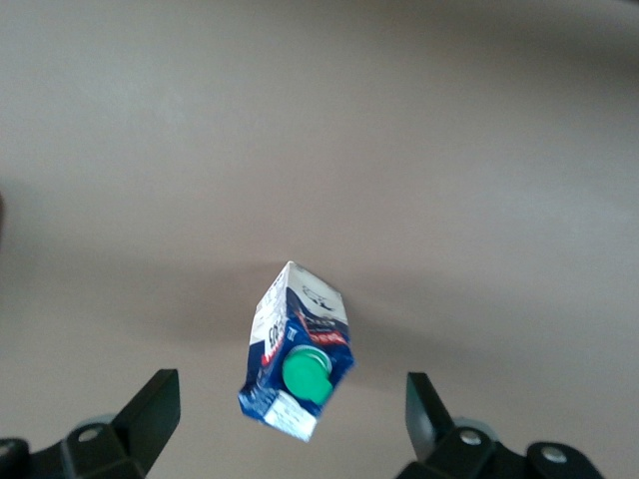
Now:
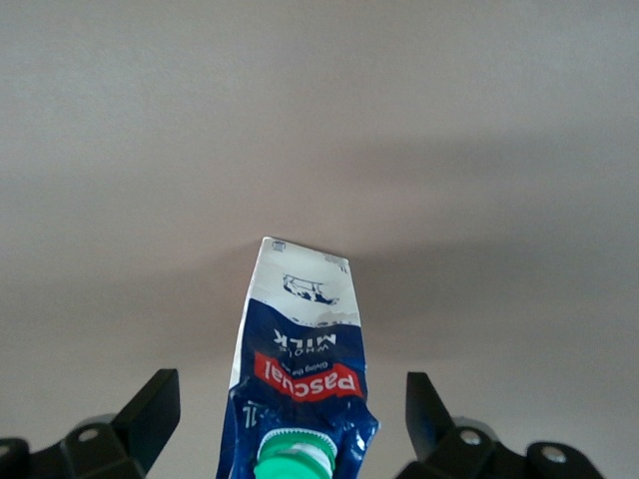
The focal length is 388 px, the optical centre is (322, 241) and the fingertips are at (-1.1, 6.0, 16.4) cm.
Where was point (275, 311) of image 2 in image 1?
[299, 299]
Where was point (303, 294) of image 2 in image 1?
[313, 299]
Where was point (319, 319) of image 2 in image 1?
[323, 315]
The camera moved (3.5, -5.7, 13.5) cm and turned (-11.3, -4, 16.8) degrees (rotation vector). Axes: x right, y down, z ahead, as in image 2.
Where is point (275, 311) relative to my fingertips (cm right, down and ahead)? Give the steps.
Match in image 1: (299, 299)
Lens distortion: small
Corrected for the turn = (299, 299) rotated by (11.3, 4, -16.8) degrees = (332, 223)
Parallax in y = 223 − 311 = -88 px
Pixels from centre = 223 − 241 = -18 px
Depth = (focal length × move down − pixels from centre × move ahead) / parallax = (388 × (-5.7) − (-18) × 13.5) / (-88) = (-2211.6 − (-243)) / (-88) = -1968.6 / (-88) = 22.4 cm
Right of the camera = (x − centre x) × depth / focal length = (275 − 322) × 22.4 / 388 = -2.7 cm
Down from the camera = (y − centre y) × depth / focal length = (311 − 241) × 22.4 / 388 = 4.0 cm
From the fingertips = (right, down, depth) − fingertips = (-2.7, 4.0, 22.4) − (-1.1, 6.0, 16.4) = (-1.6, -2.0, 6.0) cm
Between the fingers? no
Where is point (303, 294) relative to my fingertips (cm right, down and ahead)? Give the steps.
Match in image 1: (313, 299)
Lens distortion: small
Corrected for the turn = (313, 299) rotated by (11.3, 4, -16.8) degrees = (346, 219)
Parallax in y = 219 − 294 = -75 px
Pixels from centre = 219 − 241 = -22 px
Depth = (focal length × move down − pixels from centre × move ahead) / parallax = (388 × (-5.7) − (-22) × 13.5) / (-75) = (-2211.6 − (-297)) / (-75) = -1914.6 / (-75) = 25.5 cm
Right of the camera = (x − centre x) × depth / focal length = (303 − 322) × 25.5 / 388 = -1.2 cm
Down from the camera = (y − centre y) × depth / focal length = (294 − 241) × 25.5 / 388 = 3.5 cm
From the fingertips = (right, down, depth) − fingertips = (-1.2, 3.5, 25.5) − (-1.1, 6.0, 16.4) = (-0.1, -2.5, 9.1) cm
Between the fingers? no
